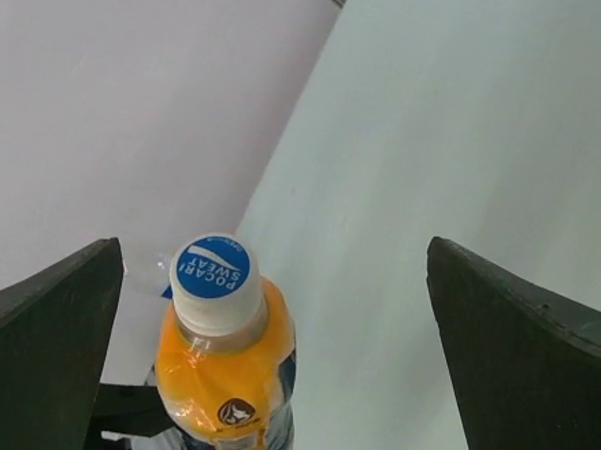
forward gripper travel left to the white cap: 0.5 inches
fingertip distance (the bottle at 226,346): 2.6 inches
the white cap side relative to gripper (left/right): left
